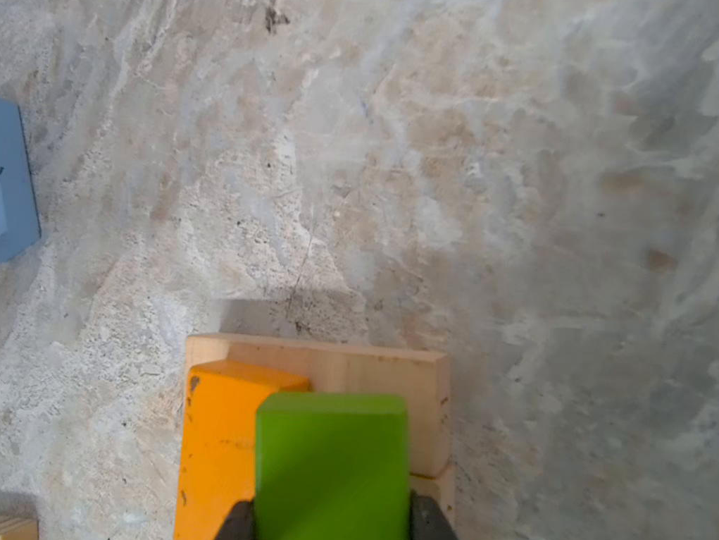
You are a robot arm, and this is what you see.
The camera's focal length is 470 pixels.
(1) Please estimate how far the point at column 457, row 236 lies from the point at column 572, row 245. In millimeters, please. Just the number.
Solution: 26
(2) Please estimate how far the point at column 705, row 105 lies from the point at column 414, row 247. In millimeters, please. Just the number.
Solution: 68
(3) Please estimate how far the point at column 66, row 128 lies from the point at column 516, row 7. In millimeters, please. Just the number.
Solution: 174
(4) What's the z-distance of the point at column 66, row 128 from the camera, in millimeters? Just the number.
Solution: 187
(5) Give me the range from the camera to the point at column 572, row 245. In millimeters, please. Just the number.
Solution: 112
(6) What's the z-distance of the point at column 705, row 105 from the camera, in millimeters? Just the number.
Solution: 103
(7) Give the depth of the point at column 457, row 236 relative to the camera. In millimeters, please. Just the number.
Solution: 122
